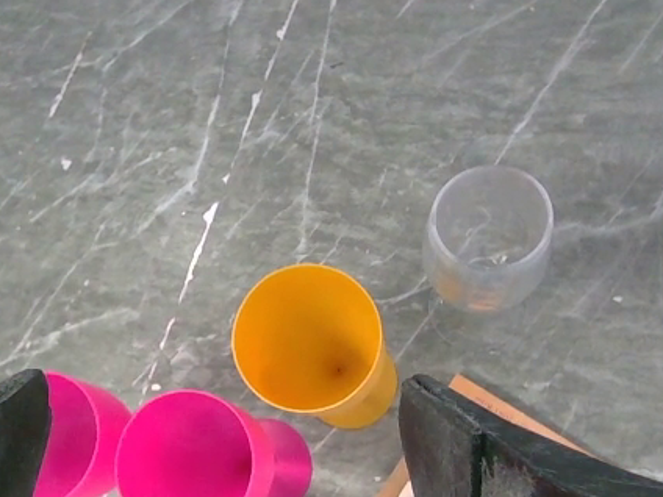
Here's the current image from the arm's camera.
After rotating the photo 90 degrees clockwise, is the pink cup @ <202, 464> higher or lower than the orange cup @ <310, 355>? Return JSON.
Answer: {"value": "higher"}
To crop the pink cup @ <202, 464> out of this picture while leaving the orange cup @ <310, 355> in, which edge, right or left, should the crop come from? Return JSON.
Answer: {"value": "left"}
